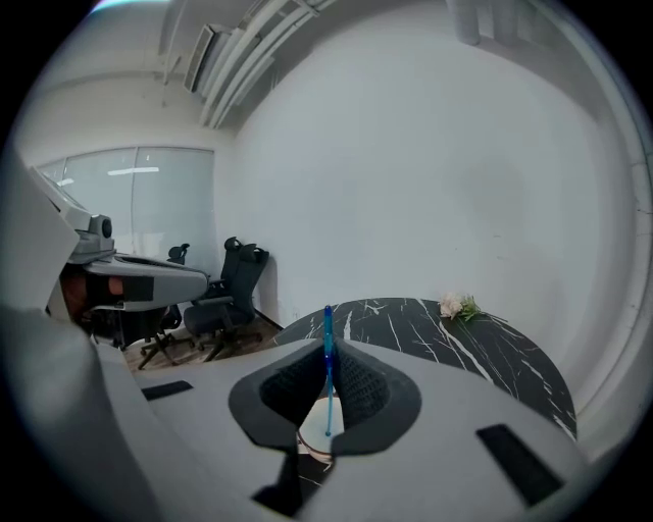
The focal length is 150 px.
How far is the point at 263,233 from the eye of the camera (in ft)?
4.732

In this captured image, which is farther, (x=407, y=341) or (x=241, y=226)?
(x=241, y=226)

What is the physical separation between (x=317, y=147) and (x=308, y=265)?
0.813 meters

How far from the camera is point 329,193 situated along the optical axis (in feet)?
2.896

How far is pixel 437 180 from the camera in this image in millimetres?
524

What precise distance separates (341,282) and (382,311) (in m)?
0.389

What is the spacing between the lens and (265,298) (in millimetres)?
1676

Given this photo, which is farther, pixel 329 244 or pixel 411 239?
pixel 329 244

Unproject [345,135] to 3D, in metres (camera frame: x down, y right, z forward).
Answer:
(-0.739, 0.086, 0.735)

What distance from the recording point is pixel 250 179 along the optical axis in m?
1.489

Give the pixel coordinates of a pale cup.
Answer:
(312, 442)

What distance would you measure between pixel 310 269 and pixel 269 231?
0.602 m

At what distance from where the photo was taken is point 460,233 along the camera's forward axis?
51.0cm

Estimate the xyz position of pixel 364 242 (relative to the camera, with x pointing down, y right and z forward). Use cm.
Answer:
(-11.4, 18.1, 79.7)

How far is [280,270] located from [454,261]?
1.275m

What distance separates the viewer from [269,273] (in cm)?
150.1

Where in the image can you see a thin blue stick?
(328,324)

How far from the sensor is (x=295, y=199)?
1078 mm

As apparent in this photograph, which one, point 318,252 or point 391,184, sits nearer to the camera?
point 391,184
